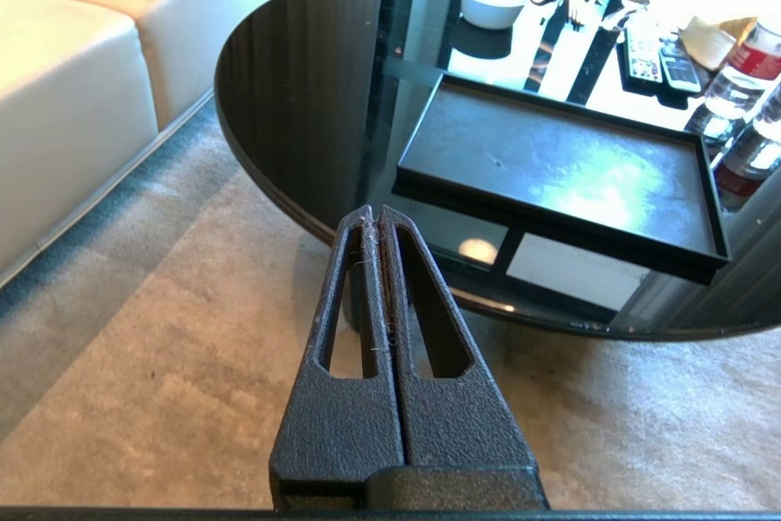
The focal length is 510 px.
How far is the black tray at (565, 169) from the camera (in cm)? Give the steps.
Real size ≈ 35.6 cm
Opposite edges: (417, 126), (719, 215)
Apparent size = √((719 - 417)² + (215 - 126)²) = 315 px
Distance from the camera = focal length × real size / apparent size = 510 × 35.6 / 315 = 57.6 cm
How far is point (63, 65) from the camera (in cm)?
79.8
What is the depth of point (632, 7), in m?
0.996
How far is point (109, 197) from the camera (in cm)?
118.8
